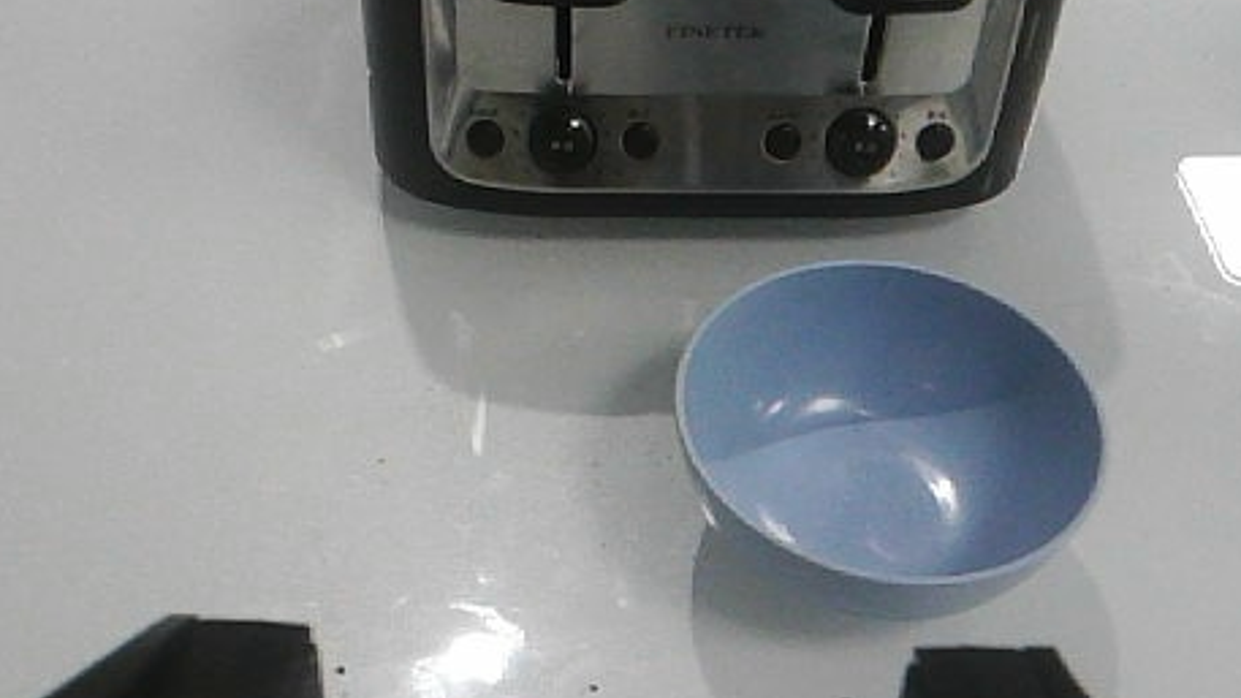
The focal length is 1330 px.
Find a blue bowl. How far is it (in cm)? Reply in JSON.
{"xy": [889, 435], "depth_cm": 47.4}
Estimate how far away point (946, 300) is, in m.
0.458
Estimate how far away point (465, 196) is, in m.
0.530
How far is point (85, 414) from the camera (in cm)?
47.6
